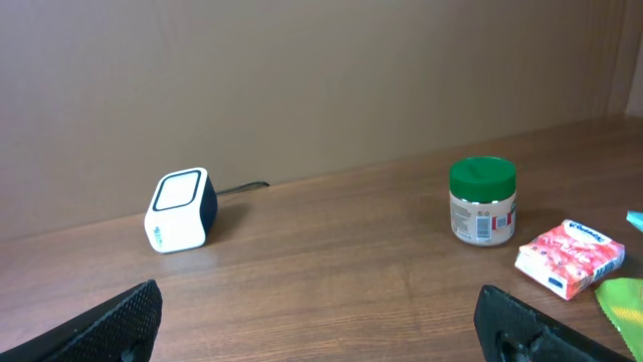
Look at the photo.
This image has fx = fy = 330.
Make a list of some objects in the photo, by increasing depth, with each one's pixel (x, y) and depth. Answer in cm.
1. pink packet: [572, 255]; 29.0 cm
2. light blue plastic object: [636, 218]; 30.9 cm
3. jar with green lid: [482, 189]; 32.9 cm
4. white and blue cube: [182, 210]; 48.0 cm

